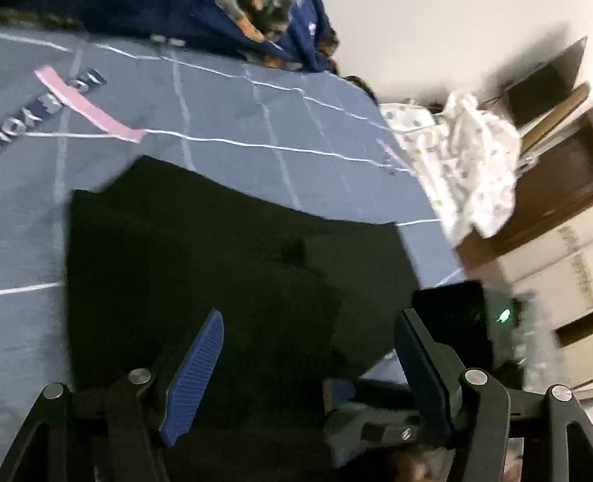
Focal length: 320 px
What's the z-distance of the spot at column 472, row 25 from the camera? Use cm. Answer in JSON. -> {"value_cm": 72.4}
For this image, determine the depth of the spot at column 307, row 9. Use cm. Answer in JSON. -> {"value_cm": 43.8}
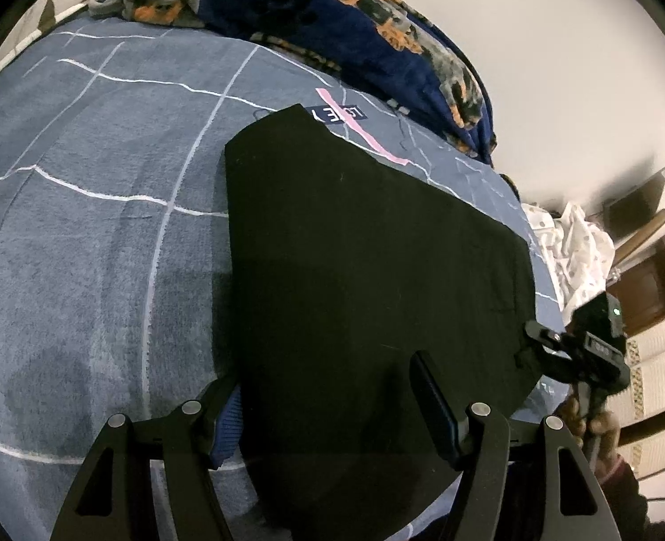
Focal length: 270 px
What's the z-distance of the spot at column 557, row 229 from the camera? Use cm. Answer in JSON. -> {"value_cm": 88.8}
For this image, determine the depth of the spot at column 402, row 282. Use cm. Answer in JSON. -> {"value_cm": 14.7}
